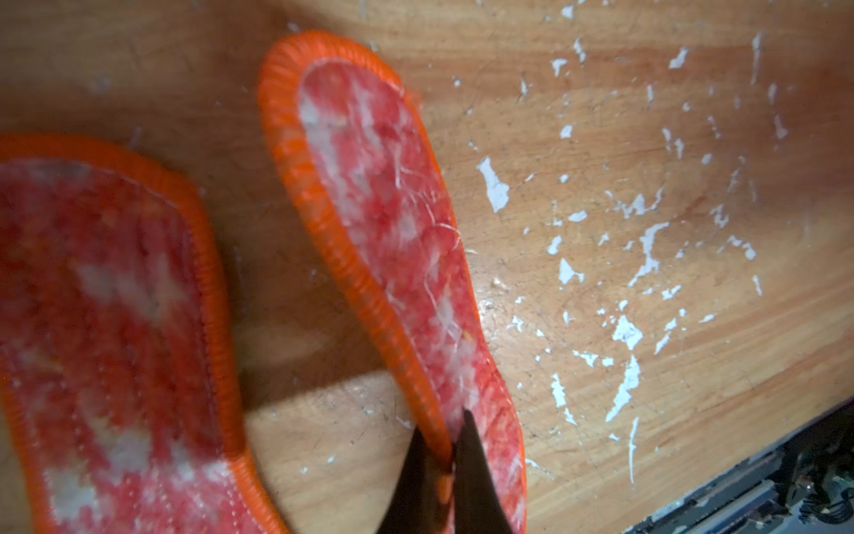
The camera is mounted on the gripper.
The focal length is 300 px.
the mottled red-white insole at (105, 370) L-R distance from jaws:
9.1 centimeters left
